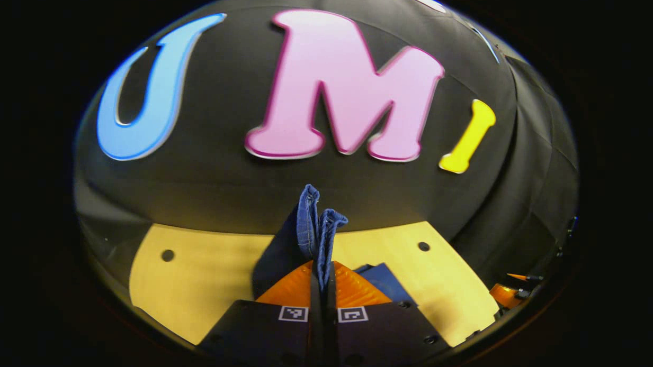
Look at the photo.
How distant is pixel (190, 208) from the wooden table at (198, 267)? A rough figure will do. 7 inches.
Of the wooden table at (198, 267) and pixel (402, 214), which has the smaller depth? The wooden table at (198, 267).
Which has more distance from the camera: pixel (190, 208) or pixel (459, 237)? Pixel (459, 237).
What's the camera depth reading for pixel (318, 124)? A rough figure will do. 10 inches.
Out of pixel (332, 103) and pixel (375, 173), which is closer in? Pixel (332, 103).
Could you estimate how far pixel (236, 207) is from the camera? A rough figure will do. 13 inches.
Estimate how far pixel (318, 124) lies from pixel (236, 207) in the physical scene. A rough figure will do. 10 inches.
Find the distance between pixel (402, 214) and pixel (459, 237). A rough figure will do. 20 inches.
